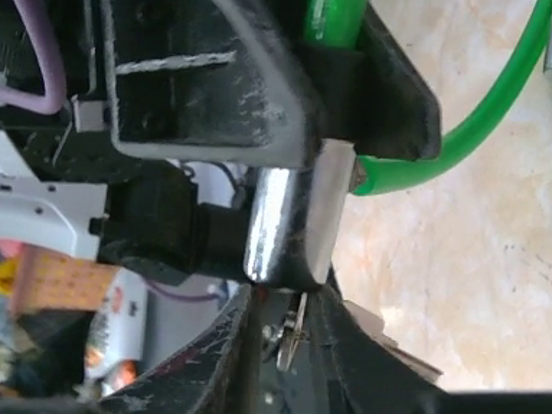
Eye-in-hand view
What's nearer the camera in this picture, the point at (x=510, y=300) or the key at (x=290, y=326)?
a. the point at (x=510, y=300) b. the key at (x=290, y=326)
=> b
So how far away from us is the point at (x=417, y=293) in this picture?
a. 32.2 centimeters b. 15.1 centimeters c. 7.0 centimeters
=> a
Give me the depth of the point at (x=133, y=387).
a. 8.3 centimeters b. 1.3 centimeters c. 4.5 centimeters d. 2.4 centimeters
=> a
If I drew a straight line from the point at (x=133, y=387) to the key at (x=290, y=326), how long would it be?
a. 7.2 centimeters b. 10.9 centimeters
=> a
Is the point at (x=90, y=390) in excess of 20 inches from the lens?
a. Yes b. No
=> a
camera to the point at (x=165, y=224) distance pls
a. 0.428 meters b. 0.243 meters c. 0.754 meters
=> a
